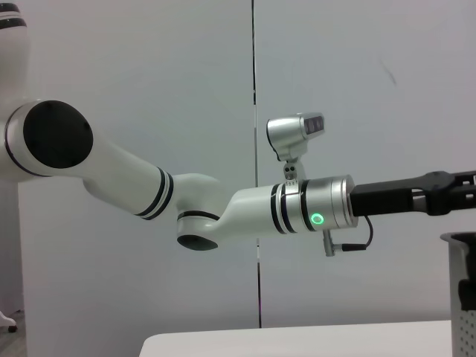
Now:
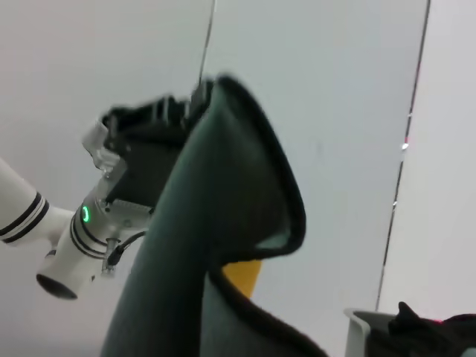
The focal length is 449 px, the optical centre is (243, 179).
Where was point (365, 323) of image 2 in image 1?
[463, 244]
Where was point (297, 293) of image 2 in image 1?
[399, 230]
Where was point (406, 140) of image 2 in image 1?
out of view
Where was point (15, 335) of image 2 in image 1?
[148, 310]
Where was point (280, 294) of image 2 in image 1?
[381, 234]
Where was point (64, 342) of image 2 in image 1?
[190, 310]
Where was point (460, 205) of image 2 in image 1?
out of view
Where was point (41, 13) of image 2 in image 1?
[98, 20]
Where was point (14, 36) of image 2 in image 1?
[81, 48]
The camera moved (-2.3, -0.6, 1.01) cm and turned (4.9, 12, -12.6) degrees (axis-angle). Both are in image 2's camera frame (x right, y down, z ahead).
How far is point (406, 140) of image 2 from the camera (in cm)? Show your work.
Match in image 1: out of view, so can't triangulate
Depth by eye ≈ 79.6 cm
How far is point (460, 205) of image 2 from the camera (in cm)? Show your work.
Match in image 1: out of view, so can't triangulate
Depth by eye ≈ 65.7 cm
